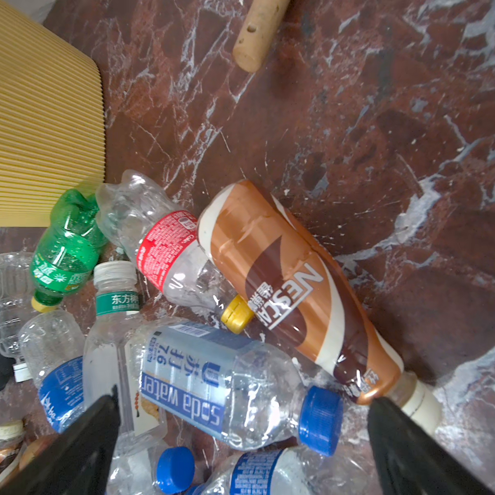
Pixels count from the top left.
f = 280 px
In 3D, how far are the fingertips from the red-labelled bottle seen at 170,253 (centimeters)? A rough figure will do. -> 13 cm
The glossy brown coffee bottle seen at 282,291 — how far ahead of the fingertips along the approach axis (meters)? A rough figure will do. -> 0.06 m
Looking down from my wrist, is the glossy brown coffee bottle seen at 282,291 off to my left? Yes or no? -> no
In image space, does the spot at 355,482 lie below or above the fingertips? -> below
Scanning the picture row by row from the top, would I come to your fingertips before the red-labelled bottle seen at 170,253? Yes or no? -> no
